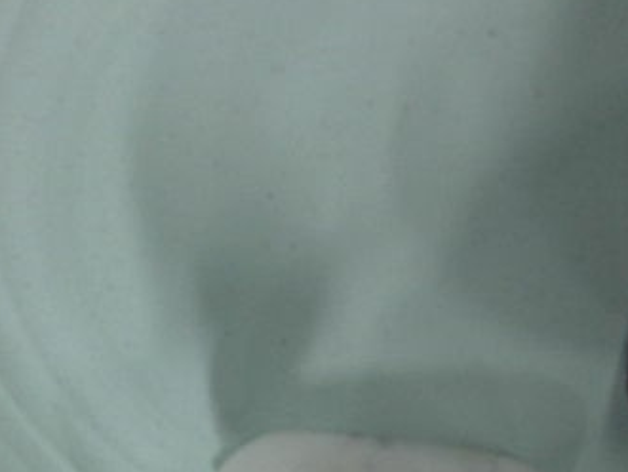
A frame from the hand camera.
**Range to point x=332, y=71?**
137 millimeters

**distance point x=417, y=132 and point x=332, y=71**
16 millimeters

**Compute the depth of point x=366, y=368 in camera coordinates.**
159 millimeters

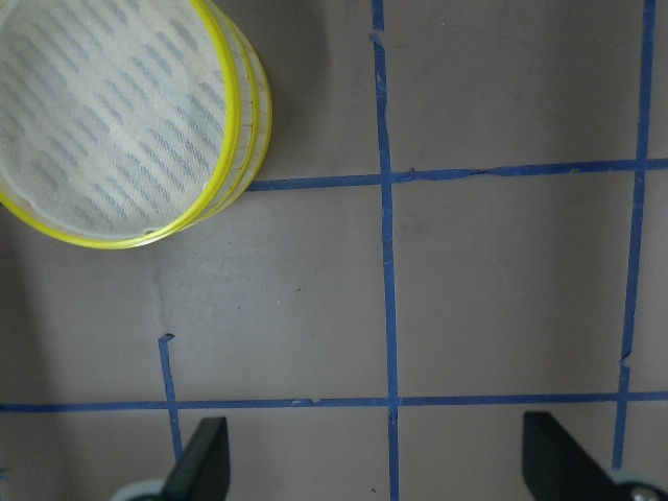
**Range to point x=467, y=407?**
518 millimeters

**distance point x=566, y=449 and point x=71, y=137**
411 millimeters

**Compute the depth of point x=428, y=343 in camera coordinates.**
506 millimeters

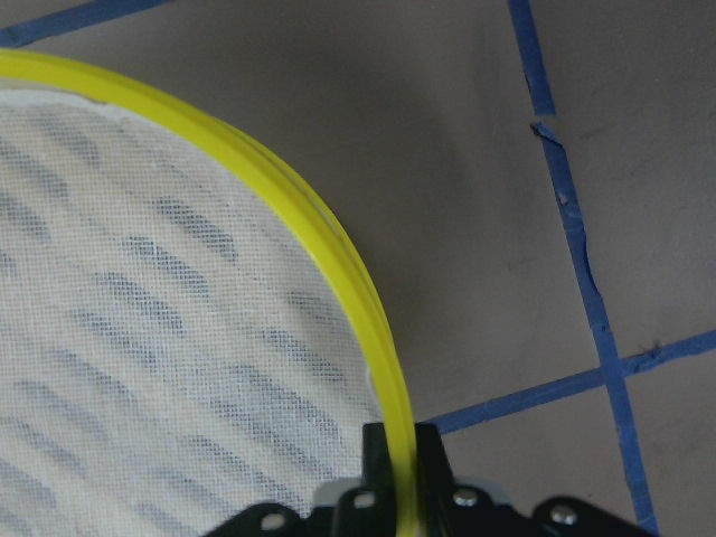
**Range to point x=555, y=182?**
256 millimeters

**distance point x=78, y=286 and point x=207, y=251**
42 millimeters

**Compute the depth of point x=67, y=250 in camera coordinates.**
156 millimeters

